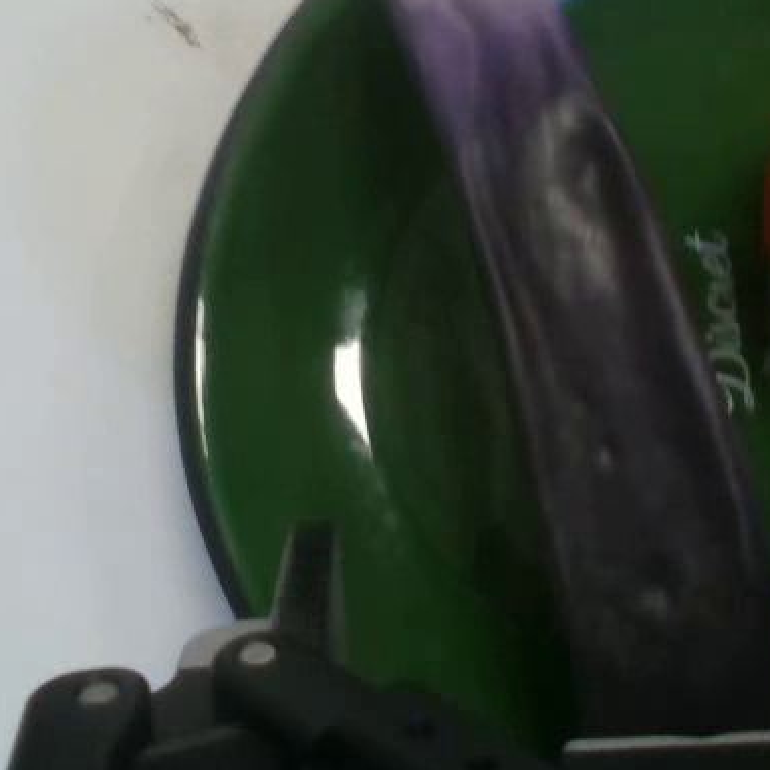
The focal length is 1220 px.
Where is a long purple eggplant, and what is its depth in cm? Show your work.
Position in the image: (662, 561)
Opposite edges: (495, 312), (672, 264)
Size in the image = √((672 - 495)² + (312 - 264)²) = 183 px
Actual size ≈ 3.2 cm
Distance = focal length · actual size / size in the image = 1220 · 3.2 / 183 = 21.3 cm
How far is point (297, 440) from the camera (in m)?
0.255
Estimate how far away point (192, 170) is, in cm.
28.9
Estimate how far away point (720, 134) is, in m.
0.259
